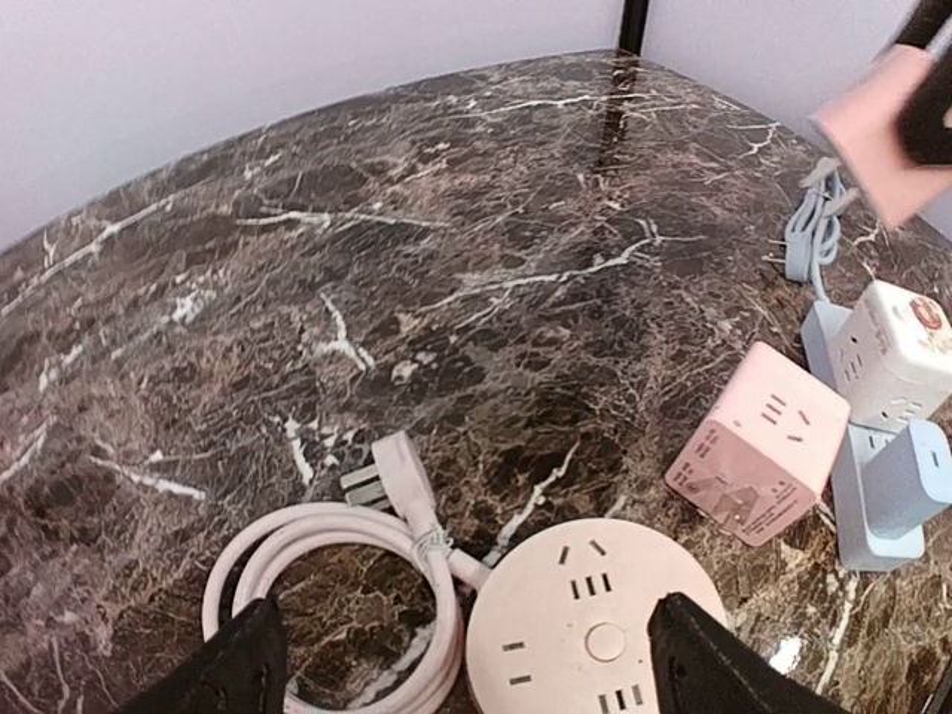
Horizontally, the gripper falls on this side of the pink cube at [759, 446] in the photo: left
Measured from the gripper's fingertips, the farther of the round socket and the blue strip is the blue strip.
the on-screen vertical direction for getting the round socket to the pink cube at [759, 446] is up
